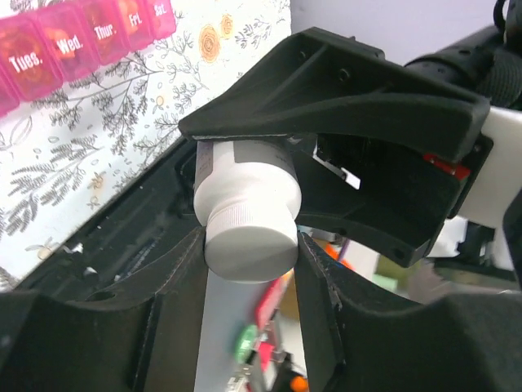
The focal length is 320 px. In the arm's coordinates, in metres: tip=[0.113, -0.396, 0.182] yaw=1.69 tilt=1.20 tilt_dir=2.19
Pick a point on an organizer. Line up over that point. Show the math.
Organizer: pixel (53, 45)
Where the gripper would land: (33, 185)
Error right in the picture ≈ 0.017 m
Error up in the picture ≈ 0.085 m
Picture right, in the arm's axes = (cos(yaw), sin(yaw)) = (cos(1.69), sin(1.69)) = (-0.119, 0.993)
Picture up, in the arm's axes = (-sin(yaw), cos(yaw)) = (-0.993, -0.119)
Move = error right × picture right + error up × picture up = 0.017 × (-0.119, 0.993) + 0.085 × (-0.993, -0.119) = (-0.086, 0.007) m
New position = tip + move = (0.113, -0.396) + (-0.086, 0.007) = (0.027, -0.389) m
Length of the move = √((-0.086)² + 0.007²) = 0.086 m
Lined up before the move (within 0.02 m)? 0.086 ≥ 0.02, so no
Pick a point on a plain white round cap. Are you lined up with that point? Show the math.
Plain white round cap: pixel (250, 247)
Where the gripper would land: (33, 185)
Error right in the picture ≈ -0.021 m, ignoring height (the point only appears right of the landing spot because of the viewpoint)
Error up in the picture ≈ 0.010 m, ignoring height (the point only appears below the landing spot because of the viewpoint)
Picture right, in the arm's axes = (cos(yaw), sin(yaw)) = (cos(1.69), sin(1.69)) = (-0.119, 0.993)
Picture up, in the arm's axes = (-sin(yaw), cos(yaw)) = (-0.993, -0.119)
Move = error right × picture right + error up × picture up = -0.021 × (-0.119, 0.993) + 0.010 × (-0.993, -0.119) = (-0.007, -0.022) m
New position = tip + move = (0.113, -0.396) + (-0.007, -0.022) = (0.106, -0.418) m
Length of the move = √((-0.007)² + (-0.022)²) = 0.023 m
Lined up (within 0.02 m)? 0.023 ≥ 0.02, so no
